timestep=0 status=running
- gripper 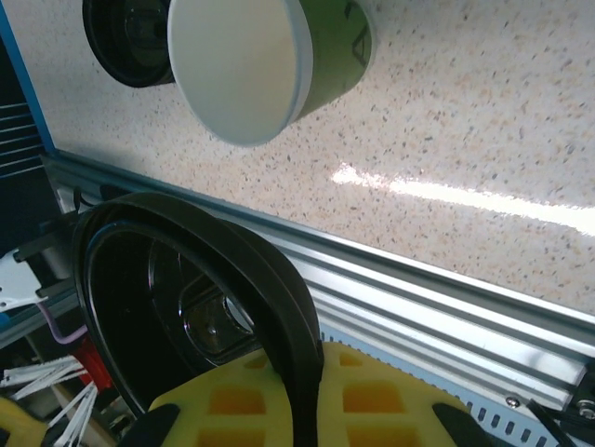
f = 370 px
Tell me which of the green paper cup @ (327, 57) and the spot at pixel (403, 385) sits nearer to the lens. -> the spot at pixel (403, 385)
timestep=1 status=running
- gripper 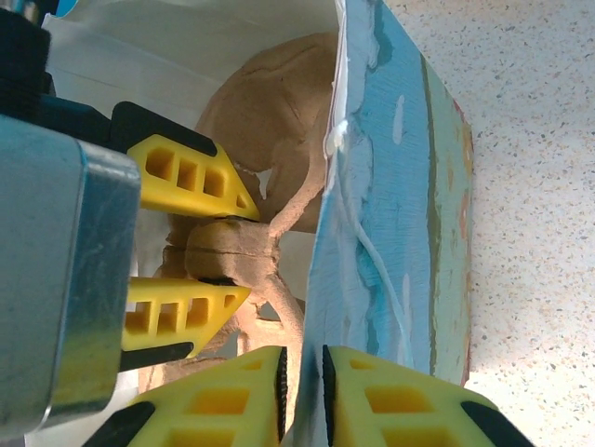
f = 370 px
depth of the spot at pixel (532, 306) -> roughly 290 mm
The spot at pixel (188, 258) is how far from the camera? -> roughly 151 mm
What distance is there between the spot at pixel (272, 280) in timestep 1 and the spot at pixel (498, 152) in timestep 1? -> roughly 272 mm
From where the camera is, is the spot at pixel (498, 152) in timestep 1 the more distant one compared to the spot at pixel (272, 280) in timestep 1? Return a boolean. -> true
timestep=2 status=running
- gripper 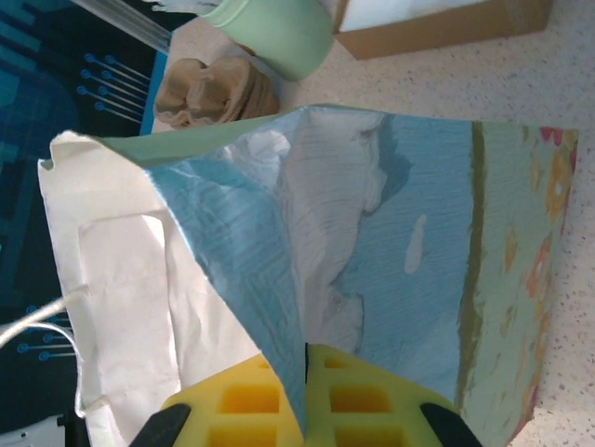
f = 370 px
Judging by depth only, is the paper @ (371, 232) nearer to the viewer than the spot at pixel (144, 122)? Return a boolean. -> true
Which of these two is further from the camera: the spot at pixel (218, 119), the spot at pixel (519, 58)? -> the spot at pixel (218, 119)
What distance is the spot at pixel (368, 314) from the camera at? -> roughly 125 mm
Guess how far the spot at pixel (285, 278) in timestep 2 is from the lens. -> roughly 74 mm
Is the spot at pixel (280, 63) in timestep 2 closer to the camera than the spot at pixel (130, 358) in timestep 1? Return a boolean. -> false
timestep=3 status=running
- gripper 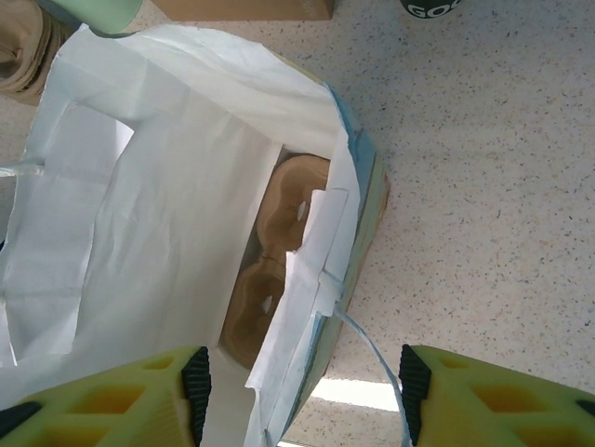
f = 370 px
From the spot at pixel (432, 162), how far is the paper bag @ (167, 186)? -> roughly 249 mm
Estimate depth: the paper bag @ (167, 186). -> roughly 250 mm
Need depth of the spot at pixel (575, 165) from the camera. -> roughly 322 mm
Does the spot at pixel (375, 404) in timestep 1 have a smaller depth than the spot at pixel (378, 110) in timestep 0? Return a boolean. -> true
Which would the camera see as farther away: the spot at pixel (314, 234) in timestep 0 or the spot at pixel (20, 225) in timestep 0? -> the spot at pixel (20, 225) in timestep 0
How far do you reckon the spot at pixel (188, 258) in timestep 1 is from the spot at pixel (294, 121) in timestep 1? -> roughly 86 mm
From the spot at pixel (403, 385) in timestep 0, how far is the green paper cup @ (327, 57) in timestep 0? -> roughly 156 mm
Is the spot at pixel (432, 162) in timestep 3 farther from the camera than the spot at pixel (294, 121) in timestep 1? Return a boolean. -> true
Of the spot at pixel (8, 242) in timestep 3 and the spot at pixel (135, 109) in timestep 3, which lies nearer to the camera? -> the spot at pixel (8, 242) in timestep 3
